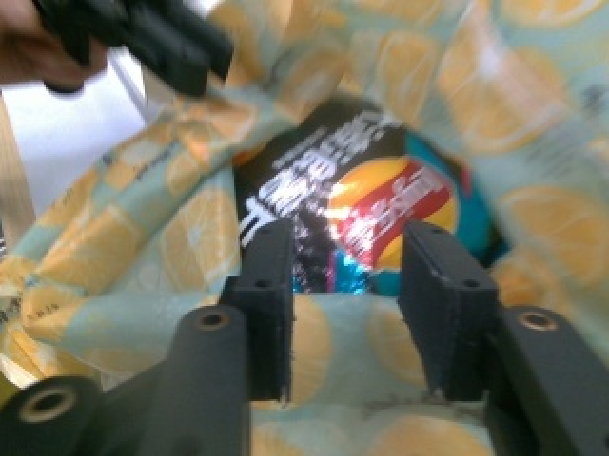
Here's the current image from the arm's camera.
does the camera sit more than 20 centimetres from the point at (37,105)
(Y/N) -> Y.
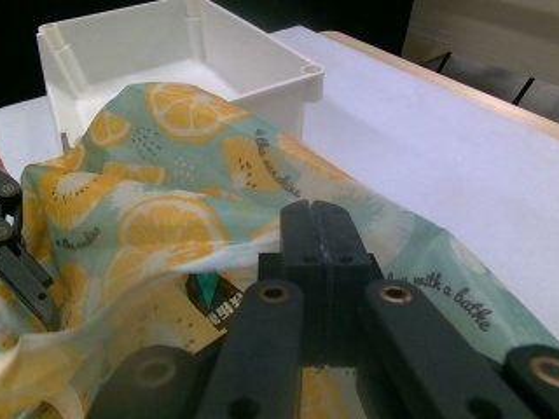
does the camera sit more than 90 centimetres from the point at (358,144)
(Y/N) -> N.
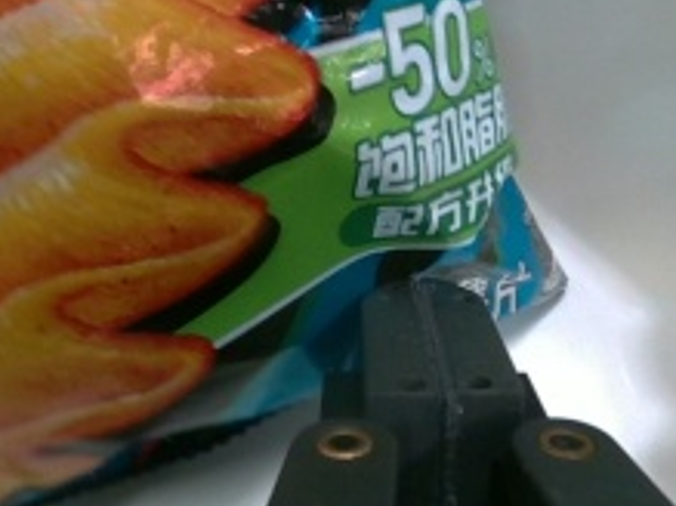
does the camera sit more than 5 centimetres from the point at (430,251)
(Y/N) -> Y.
